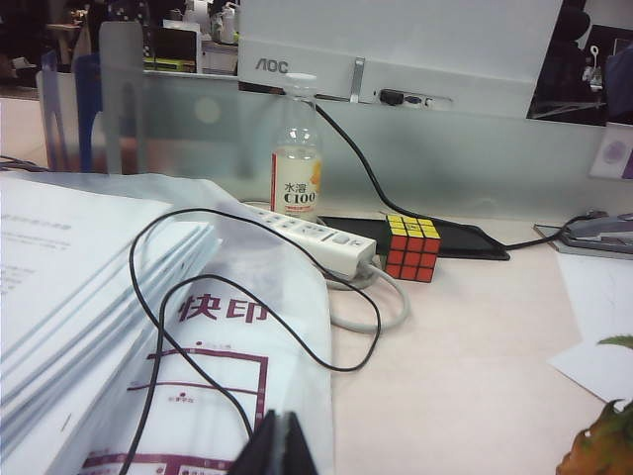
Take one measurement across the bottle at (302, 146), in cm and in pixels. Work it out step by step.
Physical size ≈ 5.7 cm
Opposite edges: (275, 145), (321, 148)
Size in the image = √((321 - 275)² + (148 - 145)²) = 46 px
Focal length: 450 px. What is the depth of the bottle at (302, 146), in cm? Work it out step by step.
Depth = focal length × physical size / size in the image = 450 × 5.7 / 46 = 55.8 cm
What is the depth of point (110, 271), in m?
0.323
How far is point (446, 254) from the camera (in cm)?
60.6
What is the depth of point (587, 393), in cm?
38.9
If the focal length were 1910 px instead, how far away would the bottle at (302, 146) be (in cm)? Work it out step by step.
Depth = focal length × physical size / size in the image = 1910 × 5.7 / 46 = 236.7 cm
